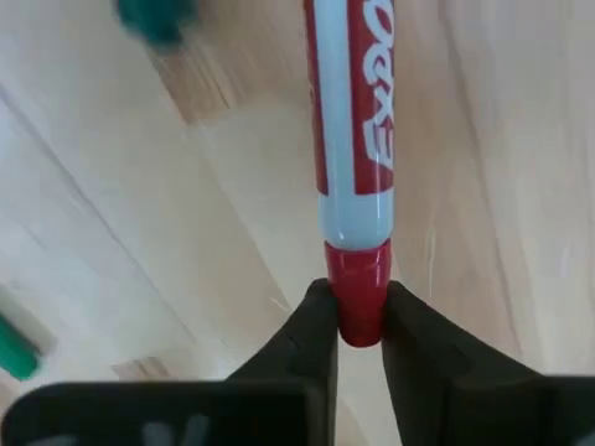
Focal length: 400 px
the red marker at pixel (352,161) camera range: 8.0 cm
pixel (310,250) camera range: 14.1 cm
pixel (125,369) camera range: 17.7 cm
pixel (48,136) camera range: 12.6 cm
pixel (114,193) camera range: 13.4 cm
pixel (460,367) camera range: 6.0 cm
